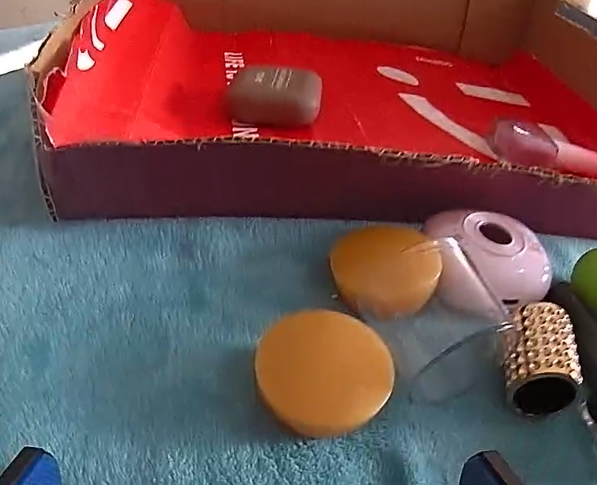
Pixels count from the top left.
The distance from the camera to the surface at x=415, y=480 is 11.7 centimetres.
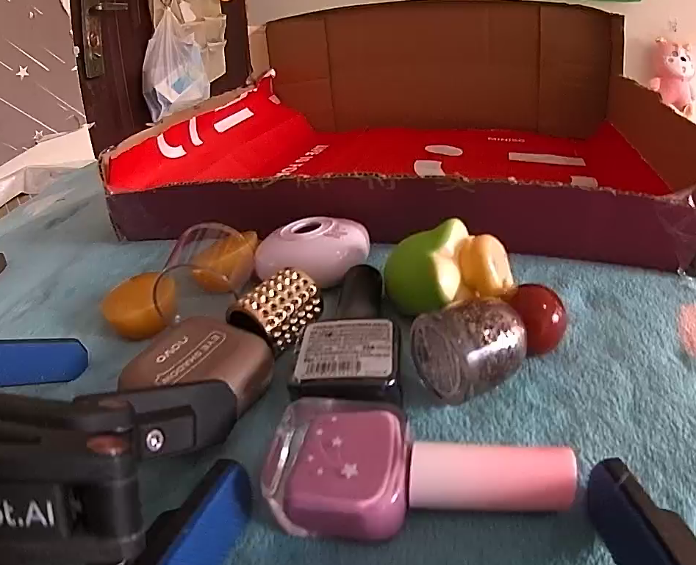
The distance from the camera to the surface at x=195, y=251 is 22.1 centimetres.
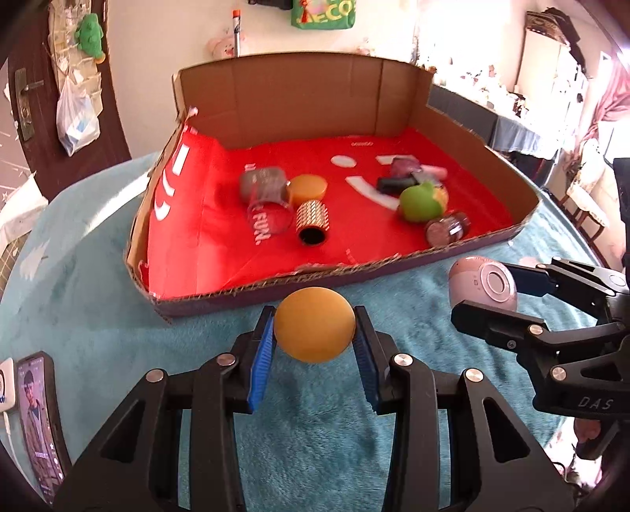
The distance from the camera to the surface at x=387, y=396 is 6.5 centimetres.
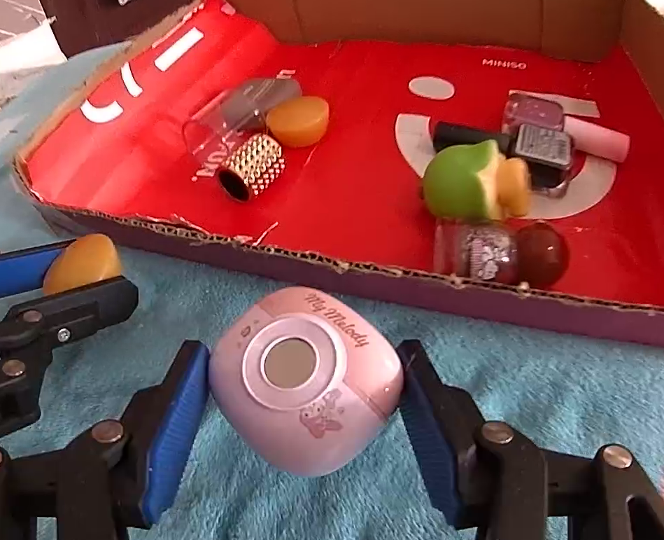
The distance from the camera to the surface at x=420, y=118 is 24.8 centimetres.
